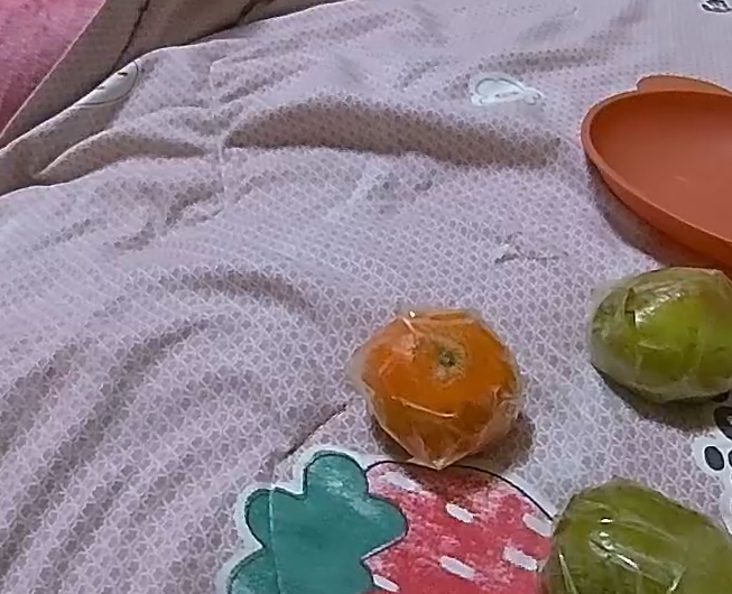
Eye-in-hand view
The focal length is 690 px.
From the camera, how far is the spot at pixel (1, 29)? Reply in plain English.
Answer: It's roughly 33.0 cm from the lens.
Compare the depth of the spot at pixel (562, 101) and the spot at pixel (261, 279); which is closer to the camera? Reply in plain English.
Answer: The spot at pixel (261, 279) is nearer.
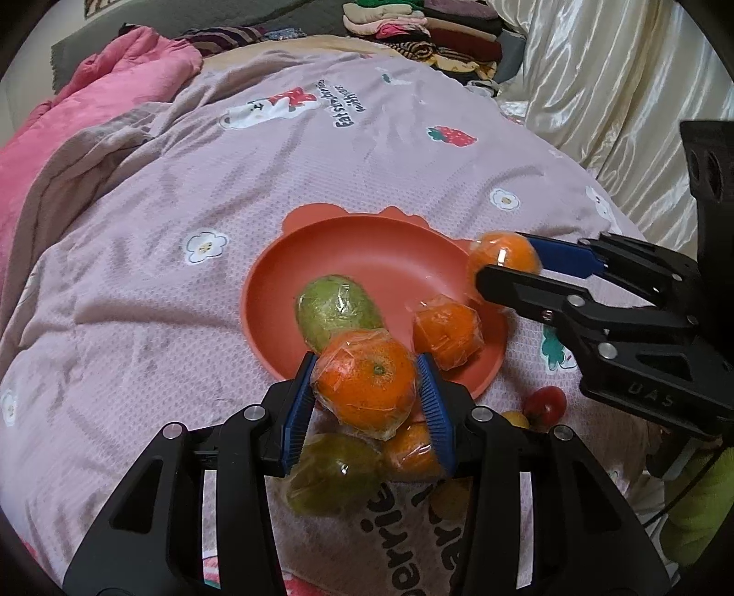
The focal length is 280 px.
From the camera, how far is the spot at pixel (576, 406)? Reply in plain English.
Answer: It's roughly 14.5 cm from the lens.
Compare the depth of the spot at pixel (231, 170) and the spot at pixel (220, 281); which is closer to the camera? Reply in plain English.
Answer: The spot at pixel (220, 281) is nearer.
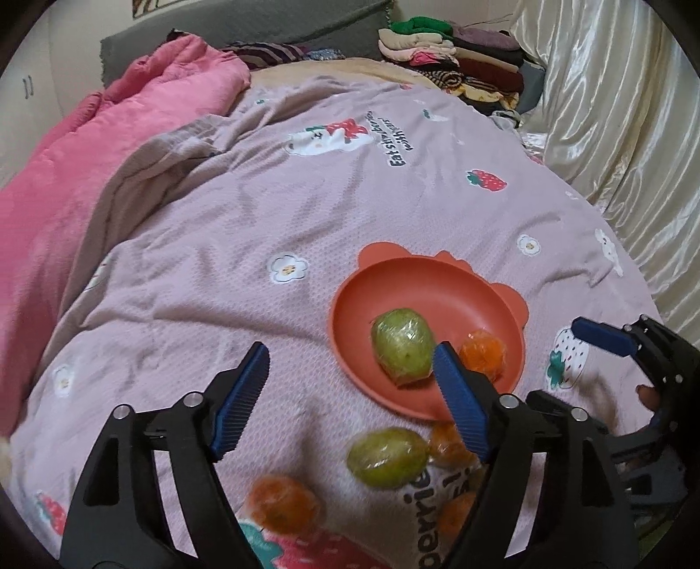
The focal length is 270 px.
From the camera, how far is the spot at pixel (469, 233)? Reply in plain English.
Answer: It's roughly 27.3 cm from the lens.
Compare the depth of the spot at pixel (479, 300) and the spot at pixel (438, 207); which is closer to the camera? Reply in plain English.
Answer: The spot at pixel (479, 300) is nearer.
